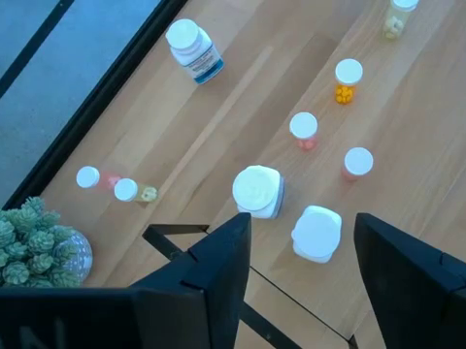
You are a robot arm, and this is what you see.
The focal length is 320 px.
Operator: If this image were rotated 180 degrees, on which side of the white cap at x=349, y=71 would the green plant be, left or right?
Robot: right
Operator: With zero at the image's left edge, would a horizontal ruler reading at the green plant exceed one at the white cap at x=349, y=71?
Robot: no
